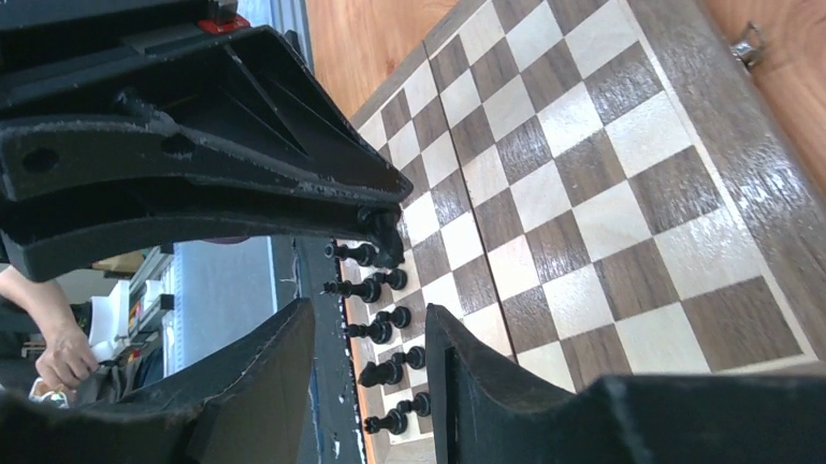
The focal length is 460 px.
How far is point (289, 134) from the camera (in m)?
0.16
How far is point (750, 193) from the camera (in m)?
0.18
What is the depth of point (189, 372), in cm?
9.2
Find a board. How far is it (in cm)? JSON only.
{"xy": [585, 247], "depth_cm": 23.0}
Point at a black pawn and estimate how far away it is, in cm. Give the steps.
Location: (392, 423)
Edge pixels: (364, 422), (407, 422)
Apparent size = 407 − 364 = 43 px
Real size ≈ 2.9 cm
Distance from the camera = focal length × real size ÷ apparent size = 460 × 2.9 ÷ 43 = 31.0 cm
